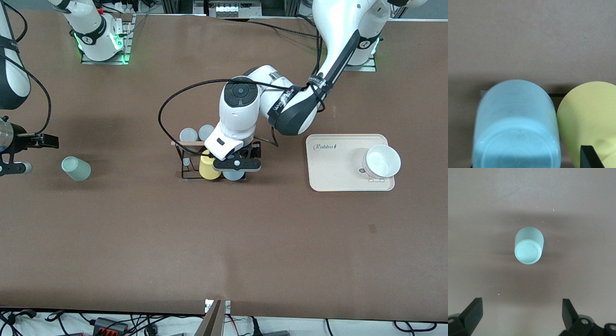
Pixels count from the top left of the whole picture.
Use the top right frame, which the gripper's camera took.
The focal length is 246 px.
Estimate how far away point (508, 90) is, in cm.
20.4
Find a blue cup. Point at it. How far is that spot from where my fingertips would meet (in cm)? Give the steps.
Where the fingertips would meet: at (509, 150), depth ≈ 16.4 cm
Blue cup: at (516, 141), depth ≈ 16.1 cm
Ahead = object depth − fingertip depth = 16.1 − 16.4 = -0.3 cm
Right of the fingertips ≈ 0.5 cm
Down from the fingertips ≈ -0.8 cm
Distance = √(ahead² + right² + down²) = √((-0.3)² + 0.5² + (-0.8)²) = 1.0 cm
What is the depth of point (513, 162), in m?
0.162
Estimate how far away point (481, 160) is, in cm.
16.2
